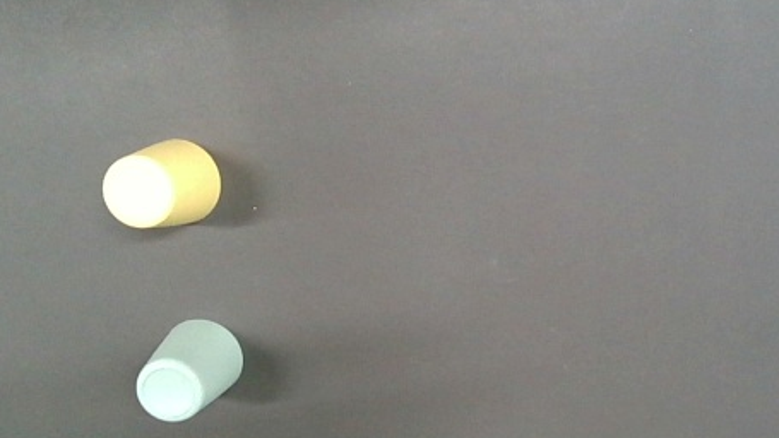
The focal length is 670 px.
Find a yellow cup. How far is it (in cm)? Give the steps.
Location: (163, 185)
Opposite edges: (151, 146), (171, 224)
Size in the image = √((171 − 151)² + (224 − 146)²) = 81 px
Actual size ≈ 6.5 cm
Depth = focal length × actual size / size in the image = 670 × 6.5 / 81 = 53.8 cm
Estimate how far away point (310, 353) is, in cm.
63.0
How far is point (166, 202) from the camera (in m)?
0.51
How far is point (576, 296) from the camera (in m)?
0.62
